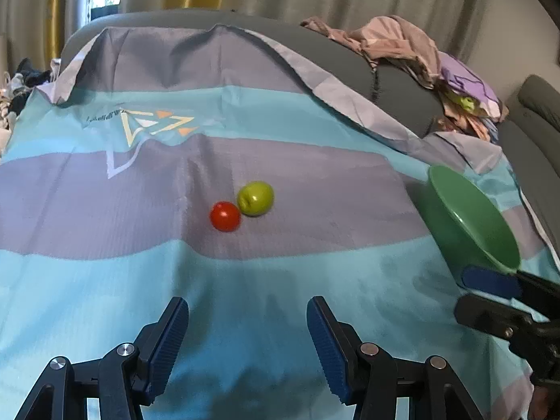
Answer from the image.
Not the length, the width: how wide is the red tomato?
0.029 m
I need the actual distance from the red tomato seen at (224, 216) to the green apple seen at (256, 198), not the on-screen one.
0.037 m
